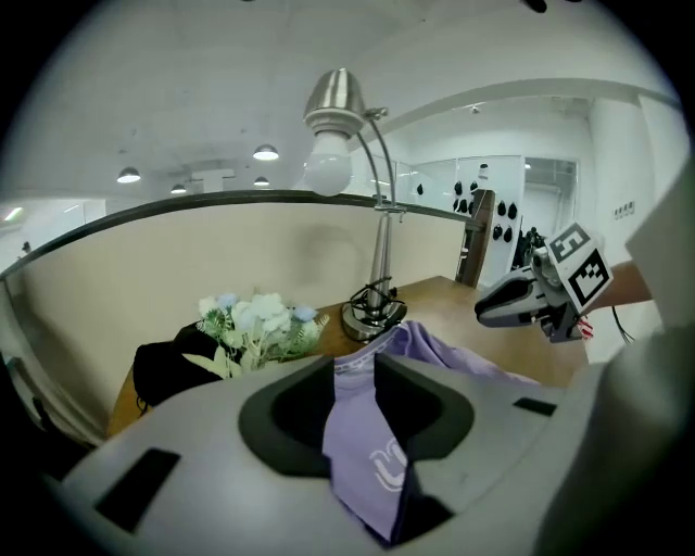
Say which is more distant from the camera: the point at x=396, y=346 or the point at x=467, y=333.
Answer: That's the point at x=467, y=333.
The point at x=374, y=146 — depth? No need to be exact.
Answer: It's roughly 2.9 m from the lens.
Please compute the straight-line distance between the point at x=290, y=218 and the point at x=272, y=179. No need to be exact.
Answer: Straight line: 4.8 m.
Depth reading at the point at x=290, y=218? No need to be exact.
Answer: Roughly 0.3 m from the viewpoint.
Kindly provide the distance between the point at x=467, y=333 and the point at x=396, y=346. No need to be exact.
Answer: 0.2 m
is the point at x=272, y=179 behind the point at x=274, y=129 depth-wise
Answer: Yes
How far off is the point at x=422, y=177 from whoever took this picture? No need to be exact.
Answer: I'd estimate 3.3 m.
